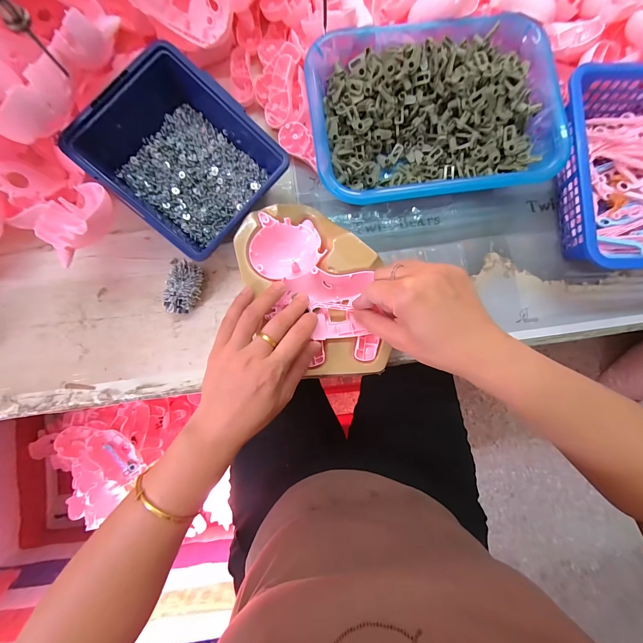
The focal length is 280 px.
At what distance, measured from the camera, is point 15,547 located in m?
0.826

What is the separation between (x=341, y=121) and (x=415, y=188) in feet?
0.358

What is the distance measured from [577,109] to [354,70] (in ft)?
0.743

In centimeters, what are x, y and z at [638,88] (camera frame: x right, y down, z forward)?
(33.9, -24.9, 30.4)

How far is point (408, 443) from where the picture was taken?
1.633ft

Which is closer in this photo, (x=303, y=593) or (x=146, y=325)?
(x=303, y=593)

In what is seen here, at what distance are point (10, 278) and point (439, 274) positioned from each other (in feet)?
1.489

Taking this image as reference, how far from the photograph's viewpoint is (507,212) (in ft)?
1.130

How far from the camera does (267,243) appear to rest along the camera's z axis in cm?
29.5

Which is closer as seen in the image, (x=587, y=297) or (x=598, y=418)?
(x=598, y=418)

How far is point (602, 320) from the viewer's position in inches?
13.04

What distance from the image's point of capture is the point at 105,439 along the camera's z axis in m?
0.585

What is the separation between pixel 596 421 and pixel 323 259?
0.804 ft

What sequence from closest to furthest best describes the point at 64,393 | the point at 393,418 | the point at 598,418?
the point at 598,418, the point at 64,393, the point at 393,418

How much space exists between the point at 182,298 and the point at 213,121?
7.72 inches

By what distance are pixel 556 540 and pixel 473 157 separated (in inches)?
51.41

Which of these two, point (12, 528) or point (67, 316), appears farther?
point (12, 528)

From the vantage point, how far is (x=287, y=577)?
23.9cm

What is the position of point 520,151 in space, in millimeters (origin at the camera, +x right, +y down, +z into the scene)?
(214, -183, 306)

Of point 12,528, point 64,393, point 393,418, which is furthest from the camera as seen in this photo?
point 12,528

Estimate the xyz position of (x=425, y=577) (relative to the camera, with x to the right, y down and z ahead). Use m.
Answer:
(0.073, 0.180, 0.200)

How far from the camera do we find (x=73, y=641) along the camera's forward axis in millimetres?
210

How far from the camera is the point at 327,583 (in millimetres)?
203
